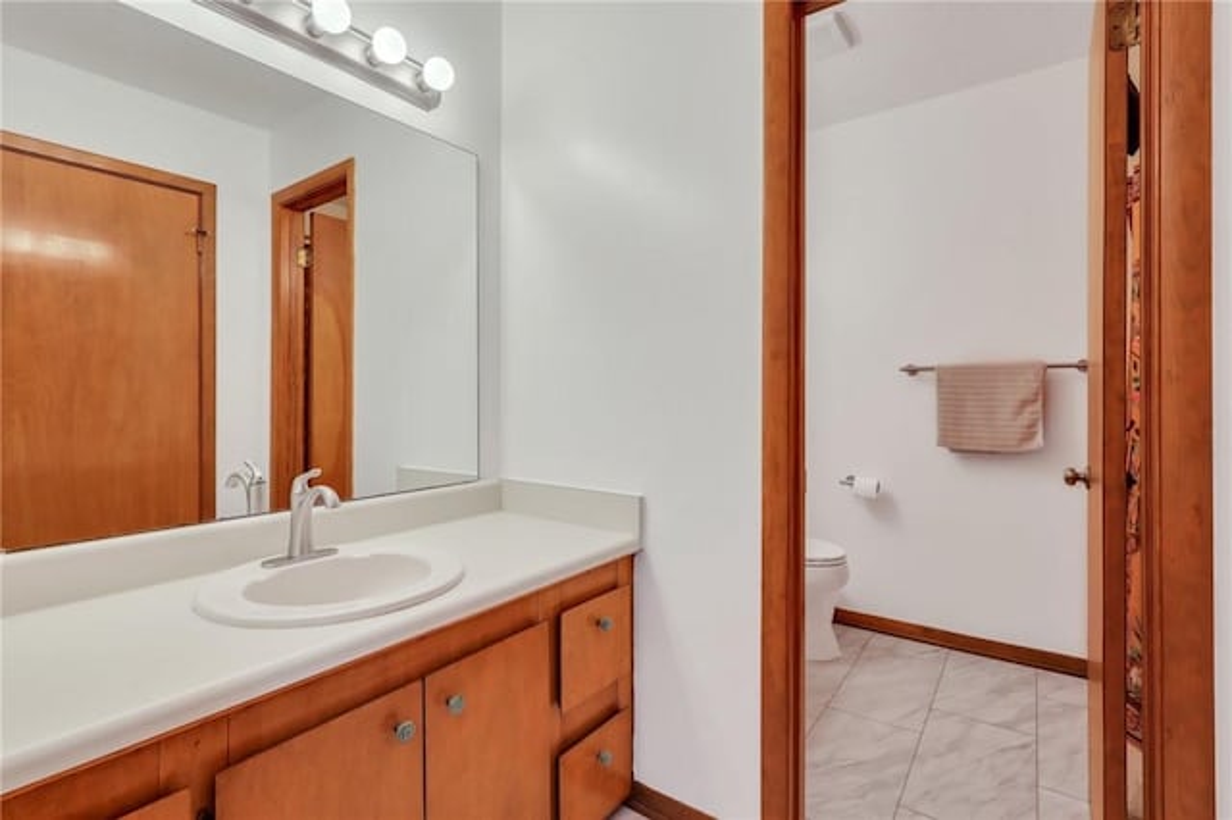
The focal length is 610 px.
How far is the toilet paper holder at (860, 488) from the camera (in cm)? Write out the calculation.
Edges: (838, 483), (881, 488)
Real size: about 19.1 cm
Size in pixels = sqrt((881 - 838)^2 + (488 - 483)^2) = 43 px
Distance = focal length * real size / size in pixels = 610 * 19.1 / 43 = 271.0 cm
